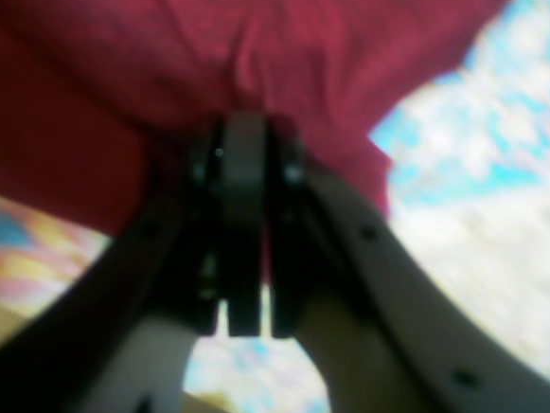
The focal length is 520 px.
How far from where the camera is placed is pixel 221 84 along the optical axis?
0.141 metres

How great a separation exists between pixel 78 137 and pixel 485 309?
0.171 meters

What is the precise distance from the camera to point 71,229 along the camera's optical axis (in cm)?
15.6

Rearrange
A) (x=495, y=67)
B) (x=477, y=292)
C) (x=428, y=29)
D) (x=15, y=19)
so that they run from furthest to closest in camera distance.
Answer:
(x=477, y=292) → (x=495, y=67) → (x=428, y=29) → (x=15, y=19)

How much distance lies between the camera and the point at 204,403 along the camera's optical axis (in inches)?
7.83

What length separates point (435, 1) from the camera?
0.148 meters

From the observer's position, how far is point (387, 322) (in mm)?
65

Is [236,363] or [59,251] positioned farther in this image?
[236,363]

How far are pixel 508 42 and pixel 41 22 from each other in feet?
0.478

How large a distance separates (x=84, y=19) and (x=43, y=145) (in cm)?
3.5

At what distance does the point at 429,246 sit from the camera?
0.199m

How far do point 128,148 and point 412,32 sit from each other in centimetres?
8.7

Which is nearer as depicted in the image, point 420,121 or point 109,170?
point 109,170

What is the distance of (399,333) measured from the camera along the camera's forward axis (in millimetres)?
63

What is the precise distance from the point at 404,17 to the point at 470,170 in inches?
2.71

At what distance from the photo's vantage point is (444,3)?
0.489 ft

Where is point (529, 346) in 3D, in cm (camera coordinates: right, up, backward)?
(11.0, -6.0, -23.2)

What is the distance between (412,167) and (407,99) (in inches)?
1.01

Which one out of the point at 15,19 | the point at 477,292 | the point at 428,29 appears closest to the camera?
the point at 15,19

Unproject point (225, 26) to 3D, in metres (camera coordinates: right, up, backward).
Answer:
(-0.013, 0.048, -0.136)

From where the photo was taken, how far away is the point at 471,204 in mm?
196

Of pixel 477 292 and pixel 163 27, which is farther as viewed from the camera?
pixel 477 292

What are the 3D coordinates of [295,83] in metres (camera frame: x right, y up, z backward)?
(0.006, 0.035, -0.145)
